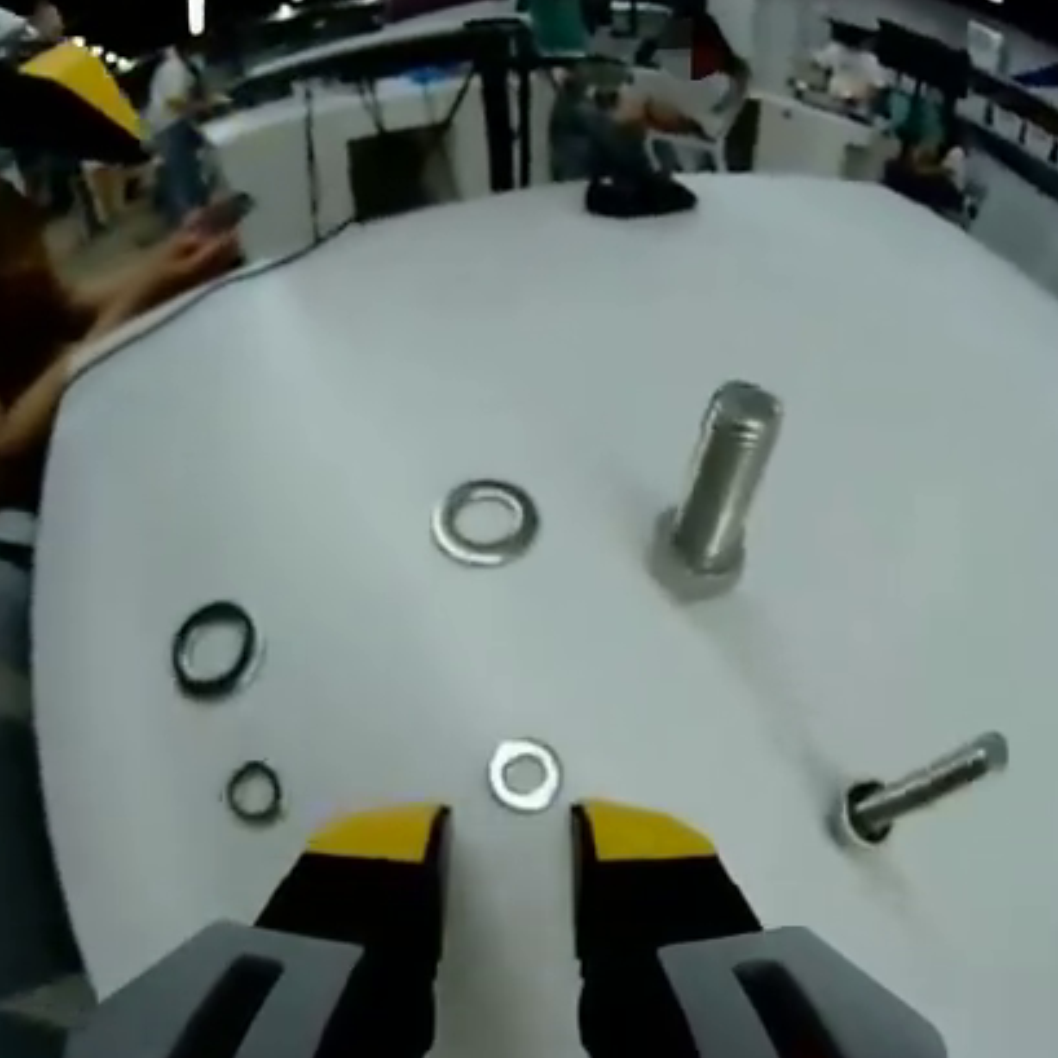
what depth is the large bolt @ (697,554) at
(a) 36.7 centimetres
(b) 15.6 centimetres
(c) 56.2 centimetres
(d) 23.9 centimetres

b

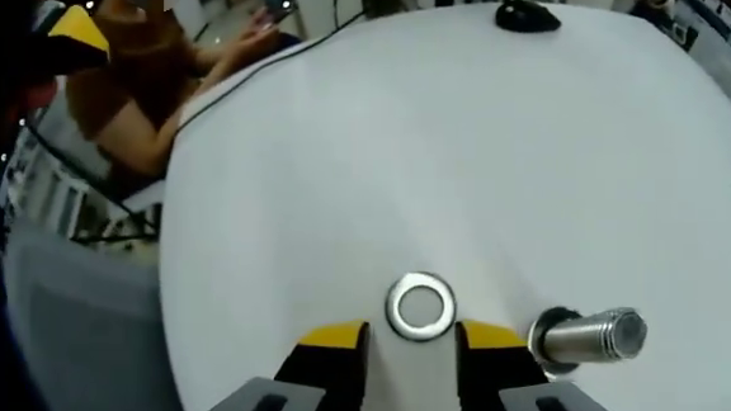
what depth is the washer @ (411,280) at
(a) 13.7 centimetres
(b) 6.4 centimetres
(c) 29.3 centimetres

a

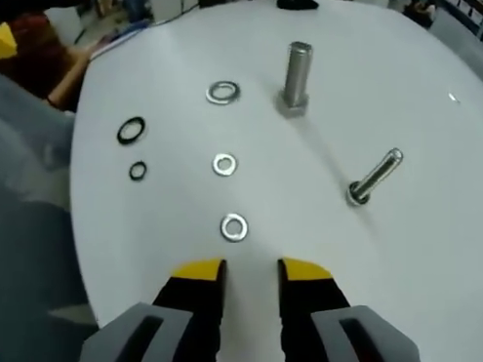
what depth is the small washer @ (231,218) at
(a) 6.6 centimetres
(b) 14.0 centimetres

b

